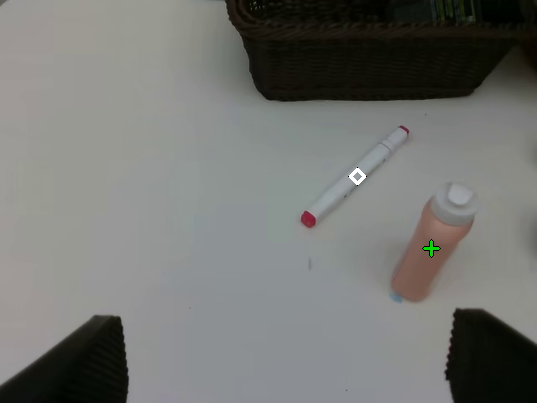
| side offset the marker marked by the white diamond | Right: 76 mm. |
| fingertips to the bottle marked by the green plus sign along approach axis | 207 mm. |
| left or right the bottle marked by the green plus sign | Right. |
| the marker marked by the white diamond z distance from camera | 463 mm. |
